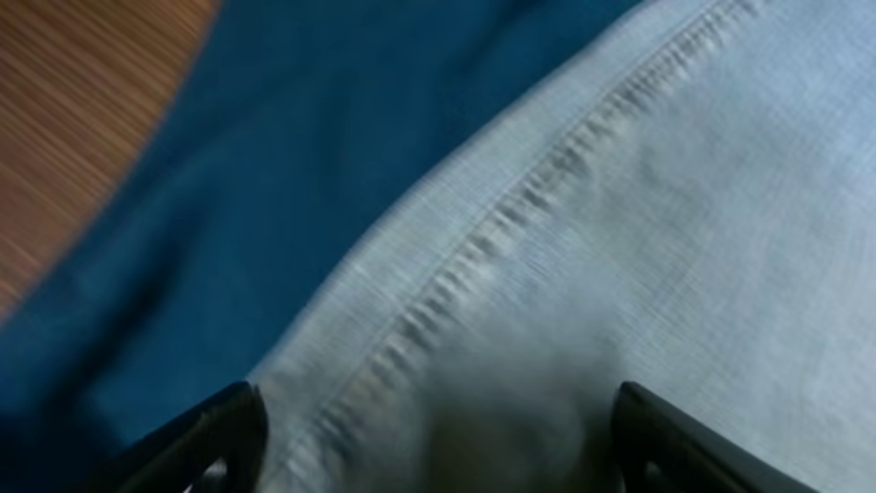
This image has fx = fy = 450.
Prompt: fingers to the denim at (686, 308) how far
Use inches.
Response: 2.6

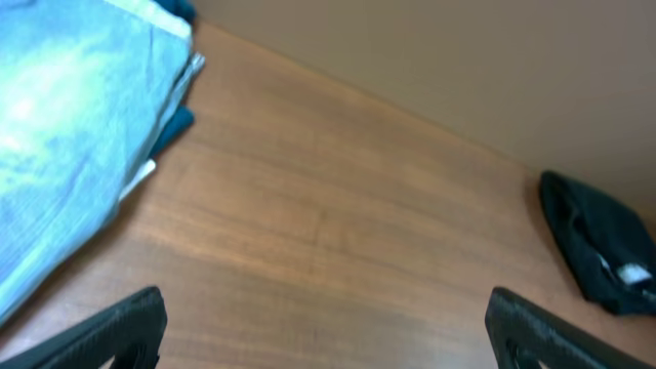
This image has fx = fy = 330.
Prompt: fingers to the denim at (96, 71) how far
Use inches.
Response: 15.4

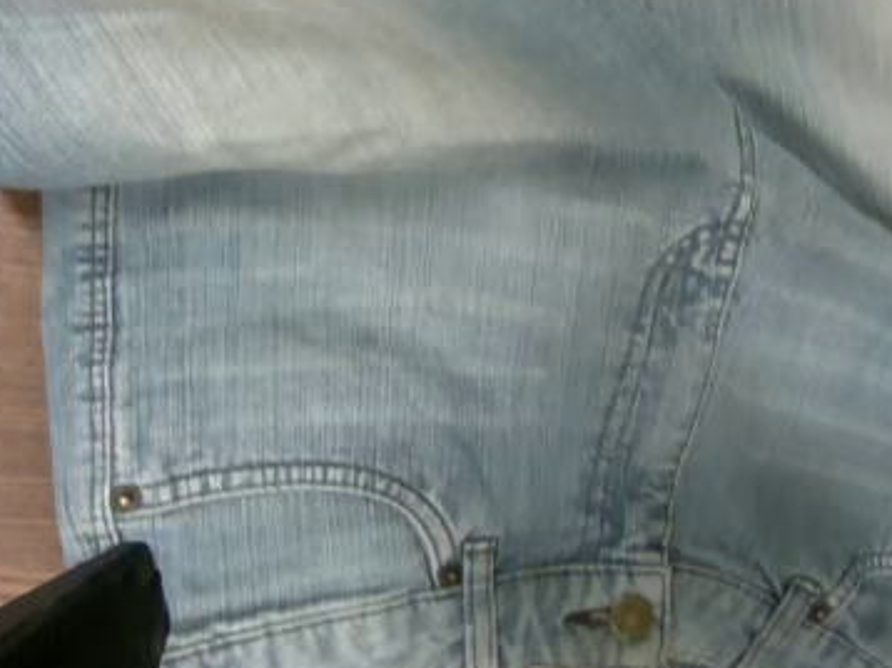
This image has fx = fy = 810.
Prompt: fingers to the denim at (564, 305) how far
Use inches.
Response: 8.2

